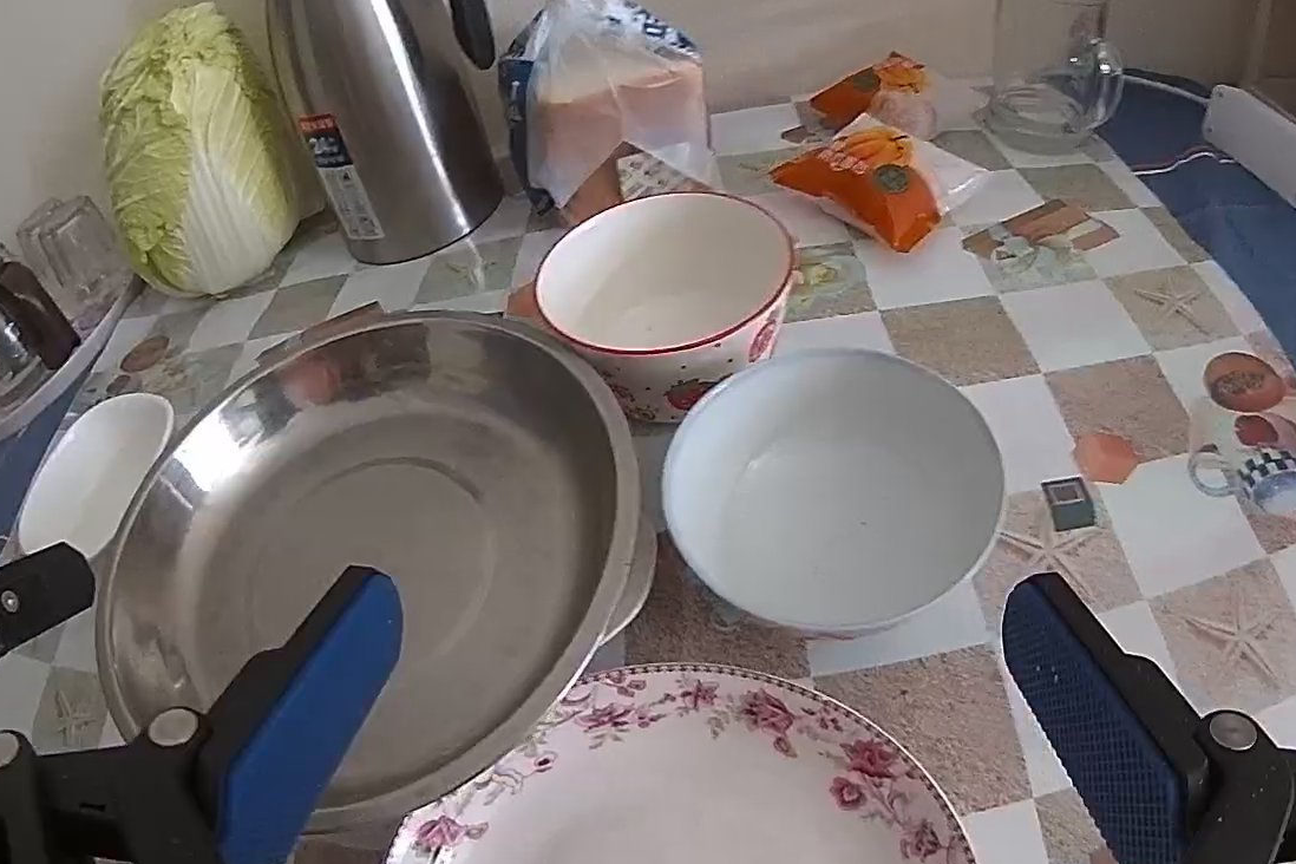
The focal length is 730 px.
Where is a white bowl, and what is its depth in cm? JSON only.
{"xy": [837, 484], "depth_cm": 27.2}
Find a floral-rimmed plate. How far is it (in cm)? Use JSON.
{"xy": [706, 862], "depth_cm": 18.7}
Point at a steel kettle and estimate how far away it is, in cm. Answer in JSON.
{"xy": [359, 26], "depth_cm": 37.0}
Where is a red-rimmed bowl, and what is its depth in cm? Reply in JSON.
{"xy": [667, 292], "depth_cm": 37.7}
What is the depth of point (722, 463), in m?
0.262
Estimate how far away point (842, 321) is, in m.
0.361
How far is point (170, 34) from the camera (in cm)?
35.0
